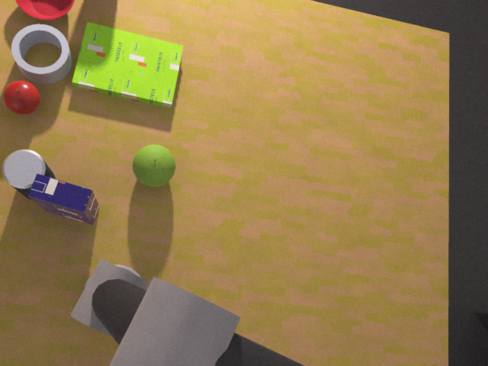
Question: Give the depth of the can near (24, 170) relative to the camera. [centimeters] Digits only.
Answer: 77.2

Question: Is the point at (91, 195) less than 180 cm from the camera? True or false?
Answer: true

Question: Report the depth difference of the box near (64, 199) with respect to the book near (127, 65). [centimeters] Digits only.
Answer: -21.5

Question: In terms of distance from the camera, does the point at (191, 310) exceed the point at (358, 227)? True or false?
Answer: false

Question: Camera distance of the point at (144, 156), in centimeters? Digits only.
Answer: 87.2

